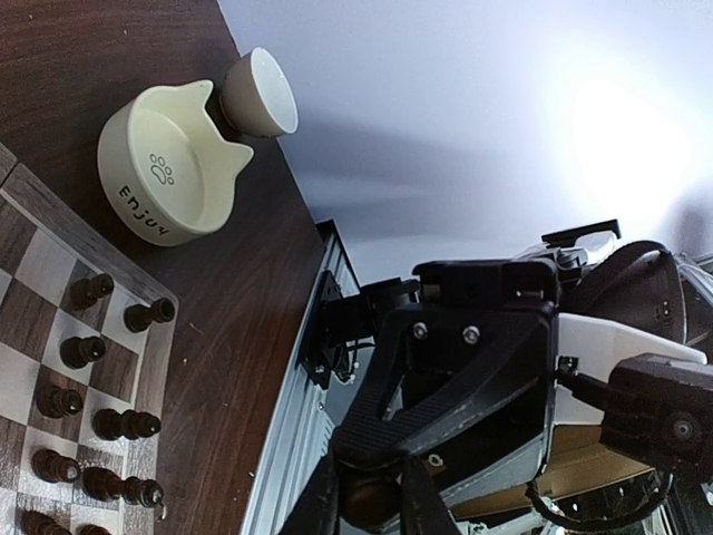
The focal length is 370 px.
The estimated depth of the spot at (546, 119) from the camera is 54.4 cm.
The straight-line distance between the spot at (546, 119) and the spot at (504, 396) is 59.1 cm.
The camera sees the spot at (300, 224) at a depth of 55.1 cm.
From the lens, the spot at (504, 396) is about 10.8 cm away.
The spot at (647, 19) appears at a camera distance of 40.4 cm.
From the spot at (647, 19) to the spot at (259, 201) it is 69.8 cm.
